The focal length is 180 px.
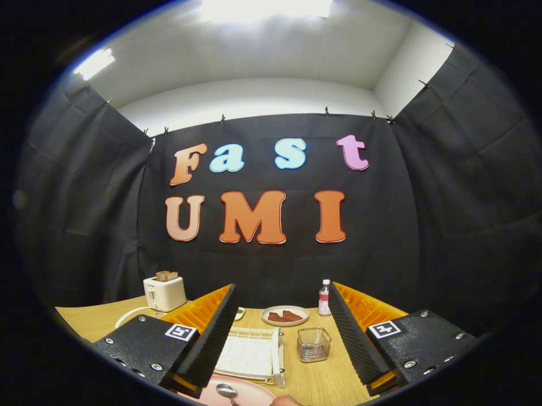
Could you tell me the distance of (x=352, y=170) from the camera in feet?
3.101

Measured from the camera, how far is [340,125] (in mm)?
1061

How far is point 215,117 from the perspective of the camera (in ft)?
4.607

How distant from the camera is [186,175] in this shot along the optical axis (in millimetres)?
1072

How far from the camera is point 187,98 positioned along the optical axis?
1.560 meters

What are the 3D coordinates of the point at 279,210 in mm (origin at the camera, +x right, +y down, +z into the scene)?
(41, 43, 922)

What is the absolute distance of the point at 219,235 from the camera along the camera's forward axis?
92.4 cm

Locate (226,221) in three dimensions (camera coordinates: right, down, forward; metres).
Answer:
(-0.235, 0.111, 0.940)

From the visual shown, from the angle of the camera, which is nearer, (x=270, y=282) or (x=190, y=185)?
(x=270, y=282)

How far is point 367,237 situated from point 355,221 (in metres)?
0.109

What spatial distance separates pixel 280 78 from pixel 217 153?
1490mm

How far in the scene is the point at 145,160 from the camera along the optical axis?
1.136 metres

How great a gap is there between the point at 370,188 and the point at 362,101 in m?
1.355

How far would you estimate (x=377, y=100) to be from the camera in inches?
62.80

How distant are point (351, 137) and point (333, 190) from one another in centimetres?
44.0

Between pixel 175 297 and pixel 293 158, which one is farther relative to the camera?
pixel 293 158

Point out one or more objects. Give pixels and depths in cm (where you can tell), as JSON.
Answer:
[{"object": "small wire basket", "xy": [314, 344]}, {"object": "white toaster", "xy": [165, 292], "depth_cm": 56.1}, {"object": "table", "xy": [95, 318]}, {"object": "small bottle", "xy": [324, 298]}, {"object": "white dish rack", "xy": [252, 356]}, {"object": "metal spoon", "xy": [226, 390]}]

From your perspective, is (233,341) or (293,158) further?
(293,158)
